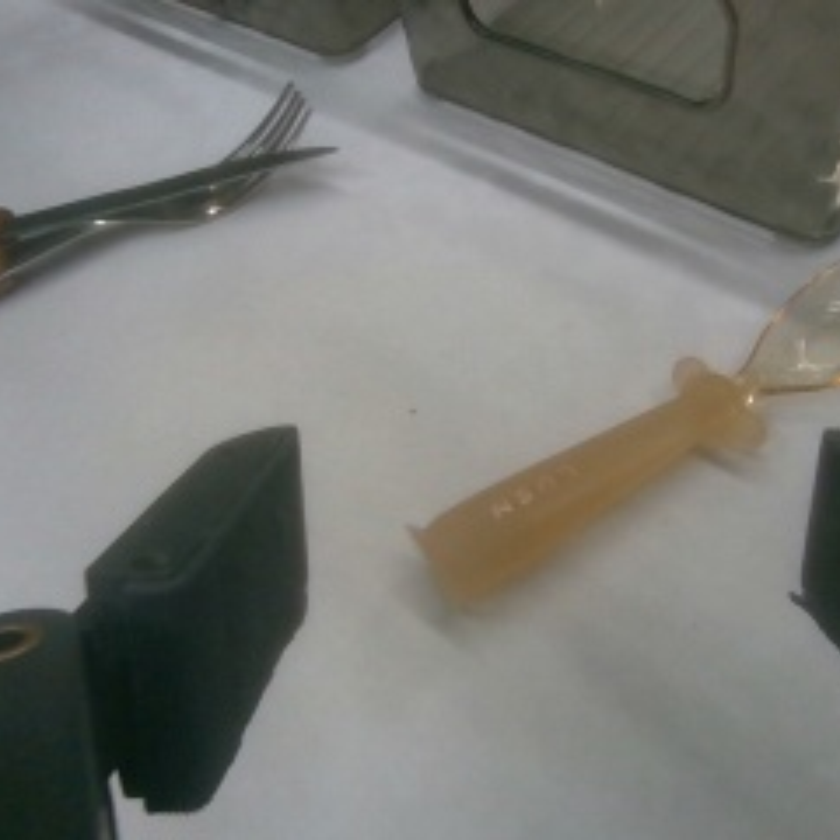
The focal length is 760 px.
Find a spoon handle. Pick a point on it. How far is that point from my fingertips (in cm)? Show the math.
Where the fingertips would meet: pixel (545, 465), depth ≈ 11.2 cm
Spoon handle: pixel (488, 540), depth ≈ 15.2 cm
Ahead = object depth - fingertip depth = 15.2 - 11.2 = 4.0 cm
Right of the fingertips ≈ -0.8 cm
Down from the fingertips ≈ 1.7 cm
Total distance = sqrt(ahead^2 + right^2 + down^2) = sqrt(4.0^2 + (-0.8)^2 + 1.7^2) = 4.4 cm
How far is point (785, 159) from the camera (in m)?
0.183
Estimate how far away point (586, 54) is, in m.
0.201
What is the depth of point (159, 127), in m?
0.270
